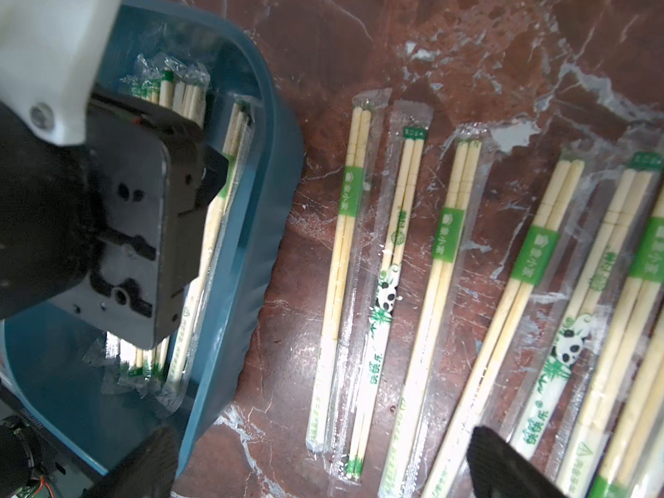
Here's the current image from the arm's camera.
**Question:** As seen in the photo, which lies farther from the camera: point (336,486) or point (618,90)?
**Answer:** Point (336,486)

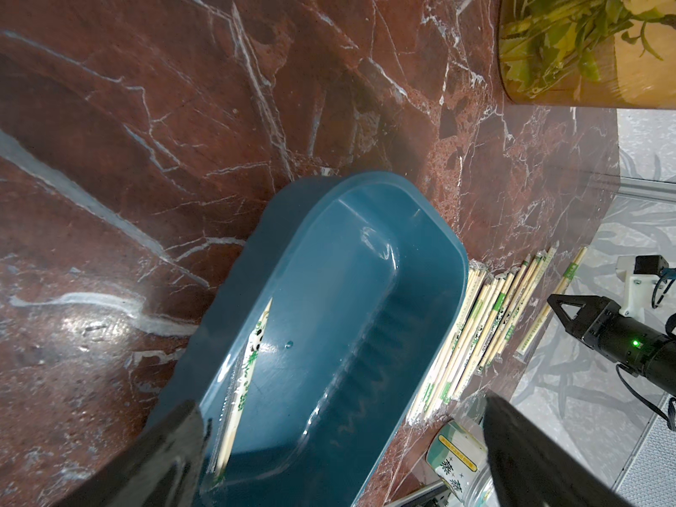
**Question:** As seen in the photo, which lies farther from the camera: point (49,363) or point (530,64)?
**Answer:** Point (530,64)

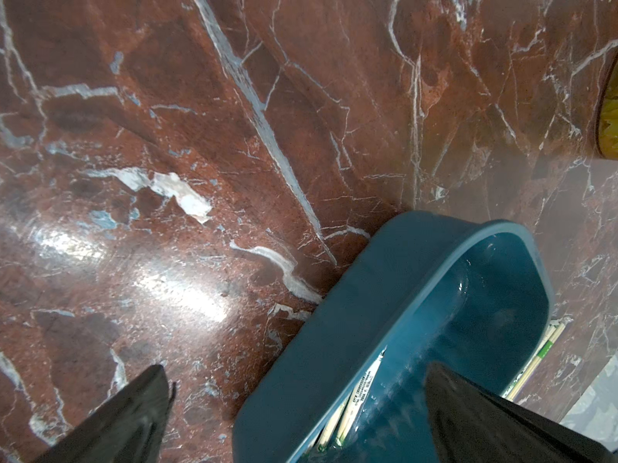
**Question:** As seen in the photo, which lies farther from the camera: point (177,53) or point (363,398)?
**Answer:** Point (363,398)

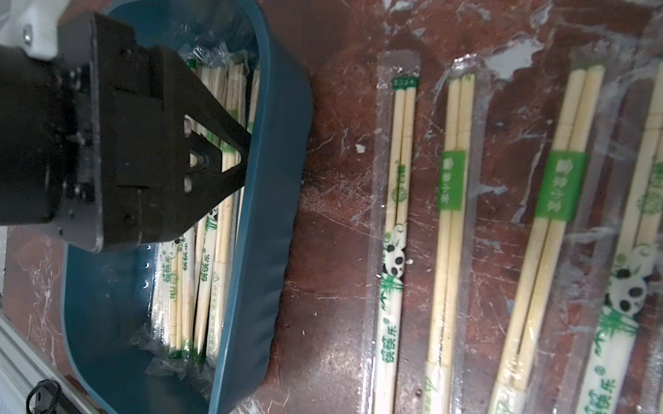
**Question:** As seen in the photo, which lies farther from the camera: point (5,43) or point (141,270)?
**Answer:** Point (141,270)

